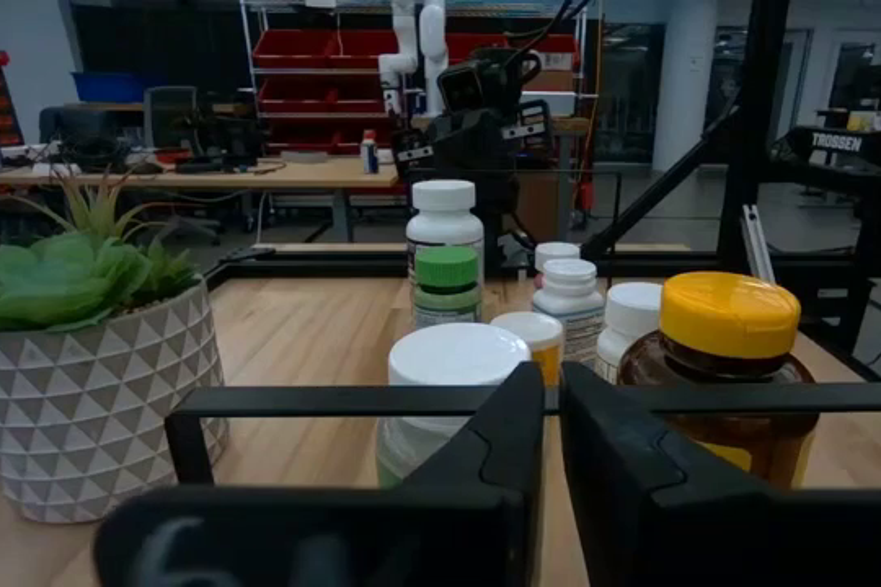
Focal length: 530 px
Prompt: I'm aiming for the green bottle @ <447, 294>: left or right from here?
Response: left

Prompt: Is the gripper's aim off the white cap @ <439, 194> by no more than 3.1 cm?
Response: nope

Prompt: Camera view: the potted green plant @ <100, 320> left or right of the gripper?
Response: left

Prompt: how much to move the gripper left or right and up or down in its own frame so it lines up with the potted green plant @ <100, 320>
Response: left: 23.6 cm / down: 5.4 cm

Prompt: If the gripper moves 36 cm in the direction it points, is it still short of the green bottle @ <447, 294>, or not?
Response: nope

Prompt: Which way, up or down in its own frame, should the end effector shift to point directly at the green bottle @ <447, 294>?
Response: down

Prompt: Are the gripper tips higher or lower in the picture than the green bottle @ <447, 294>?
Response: lower

